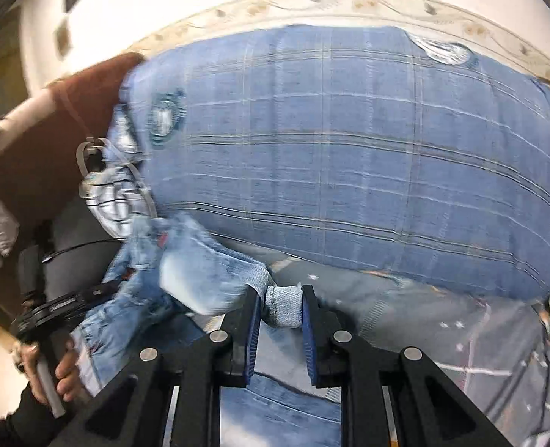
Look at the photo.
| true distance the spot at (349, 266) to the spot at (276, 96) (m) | 0.330 |
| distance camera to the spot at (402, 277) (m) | 0.377 |
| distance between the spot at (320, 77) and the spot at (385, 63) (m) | 0.109 |
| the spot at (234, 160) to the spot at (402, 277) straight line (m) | 0.380 |
